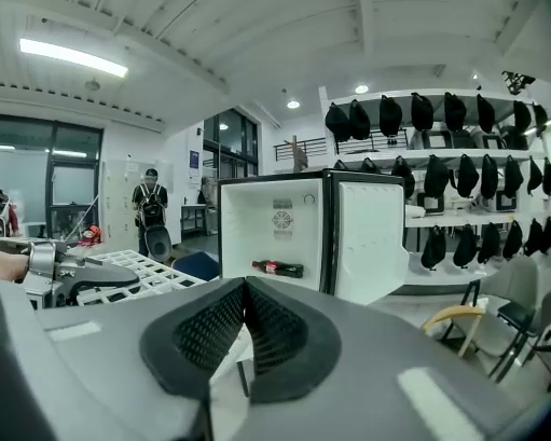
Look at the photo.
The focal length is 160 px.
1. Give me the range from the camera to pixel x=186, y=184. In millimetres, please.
3836 millimetres
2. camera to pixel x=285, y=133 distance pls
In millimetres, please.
5931 millimetres
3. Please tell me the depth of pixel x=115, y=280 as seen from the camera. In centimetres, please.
15 centimetres
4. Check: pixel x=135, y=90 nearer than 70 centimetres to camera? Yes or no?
no
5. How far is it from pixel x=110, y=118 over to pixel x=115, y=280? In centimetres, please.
401 centimetres
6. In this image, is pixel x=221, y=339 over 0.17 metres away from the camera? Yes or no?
no
